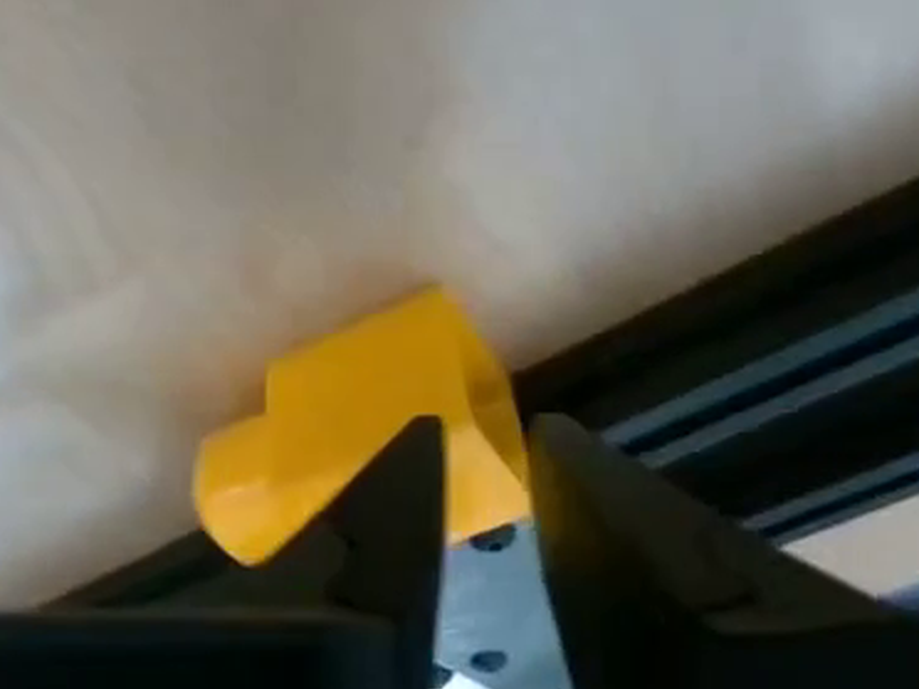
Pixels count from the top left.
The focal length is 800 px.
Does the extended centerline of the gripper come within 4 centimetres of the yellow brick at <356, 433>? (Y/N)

Y

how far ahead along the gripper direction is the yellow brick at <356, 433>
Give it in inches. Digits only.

0.6

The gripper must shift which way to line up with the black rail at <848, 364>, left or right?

right

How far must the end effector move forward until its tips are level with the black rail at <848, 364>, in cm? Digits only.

2.8

